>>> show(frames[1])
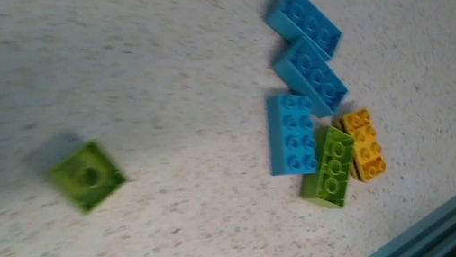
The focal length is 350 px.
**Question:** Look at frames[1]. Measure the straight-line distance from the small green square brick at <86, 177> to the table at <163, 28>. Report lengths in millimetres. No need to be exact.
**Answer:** 122 mm.

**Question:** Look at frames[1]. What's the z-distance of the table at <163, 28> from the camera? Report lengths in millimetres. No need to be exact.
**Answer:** 252 mm.

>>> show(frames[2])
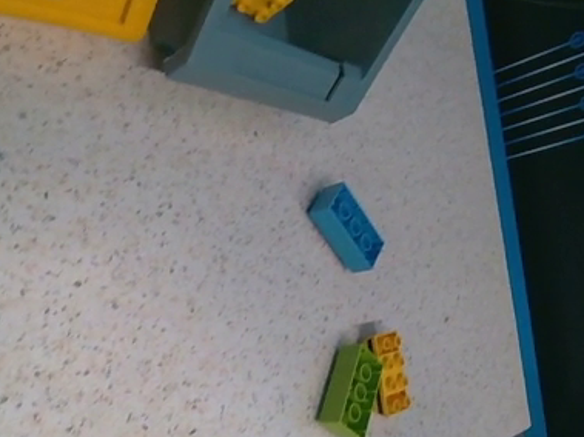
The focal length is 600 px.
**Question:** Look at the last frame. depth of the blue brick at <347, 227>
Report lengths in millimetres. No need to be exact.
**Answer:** 448 mm.

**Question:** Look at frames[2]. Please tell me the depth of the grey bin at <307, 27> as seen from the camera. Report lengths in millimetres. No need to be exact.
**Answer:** 446 mm.

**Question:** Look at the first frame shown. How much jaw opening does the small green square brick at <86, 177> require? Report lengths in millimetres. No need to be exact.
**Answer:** 31 mm.

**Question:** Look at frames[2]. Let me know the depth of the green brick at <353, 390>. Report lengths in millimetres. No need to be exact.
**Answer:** 429 mm.

